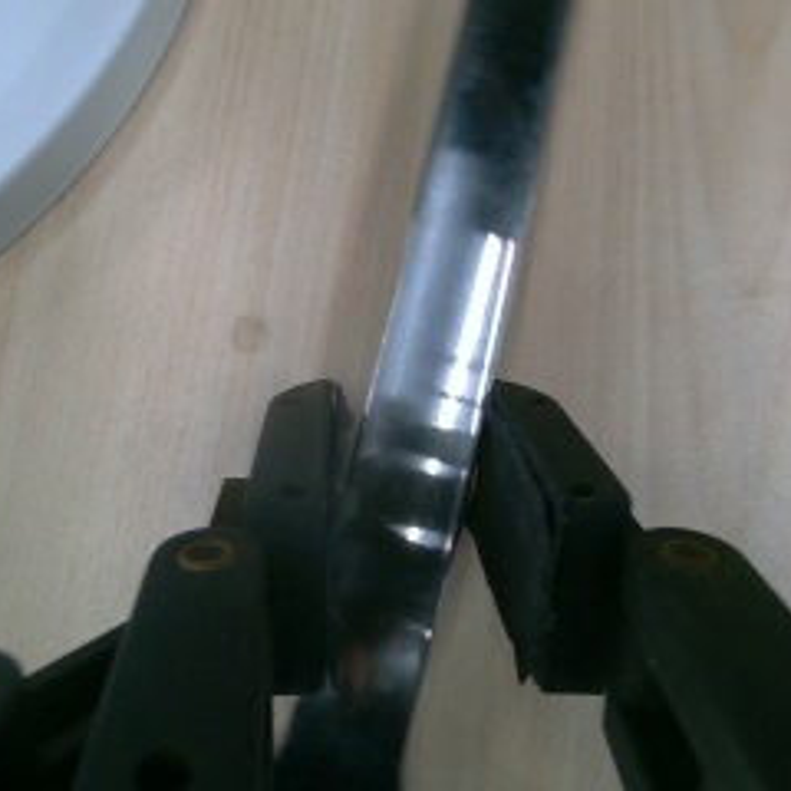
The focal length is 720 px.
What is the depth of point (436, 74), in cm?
12.6
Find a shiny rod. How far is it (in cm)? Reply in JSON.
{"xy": [466, 281], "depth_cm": 9.0}
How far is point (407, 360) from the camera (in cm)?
9.1
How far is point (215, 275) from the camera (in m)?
0.12
